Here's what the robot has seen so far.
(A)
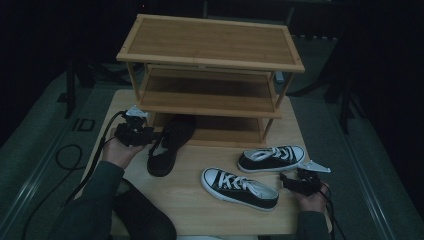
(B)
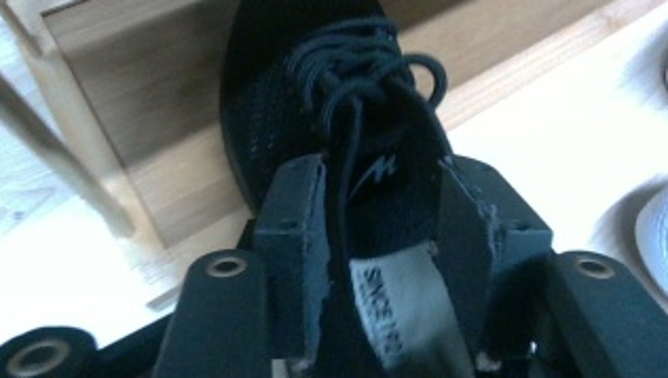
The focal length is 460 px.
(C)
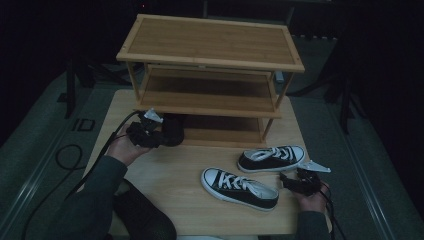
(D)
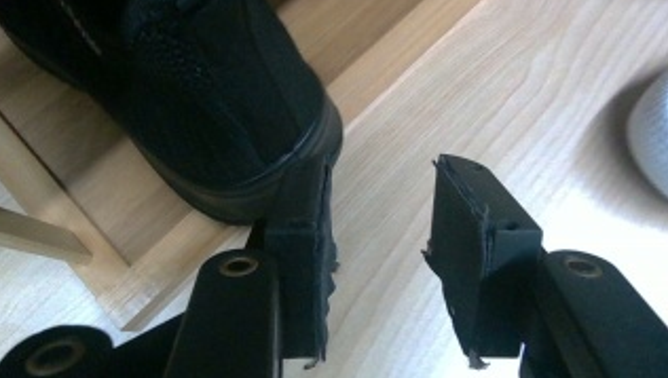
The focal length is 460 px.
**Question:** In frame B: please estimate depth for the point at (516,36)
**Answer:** The camera is 320 mm from the point at (516,36).

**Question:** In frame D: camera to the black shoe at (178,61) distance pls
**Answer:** Depth: 136 mm.

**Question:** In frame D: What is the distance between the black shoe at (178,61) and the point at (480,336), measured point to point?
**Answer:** I get 111 mm.

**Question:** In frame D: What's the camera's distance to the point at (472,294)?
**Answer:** Looks like 82 mm.

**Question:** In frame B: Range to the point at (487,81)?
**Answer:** The depth is 300 mm.

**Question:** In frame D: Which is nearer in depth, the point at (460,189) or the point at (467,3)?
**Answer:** Looks like the point at (460,189).

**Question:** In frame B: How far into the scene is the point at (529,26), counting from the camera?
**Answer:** 326 mm or so.

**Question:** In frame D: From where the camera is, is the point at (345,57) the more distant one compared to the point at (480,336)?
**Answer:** Yes.

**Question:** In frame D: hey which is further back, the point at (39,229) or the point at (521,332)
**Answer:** I think the point at (39,229).

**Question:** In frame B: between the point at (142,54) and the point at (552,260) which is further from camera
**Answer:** Farther: the point at (142,54)

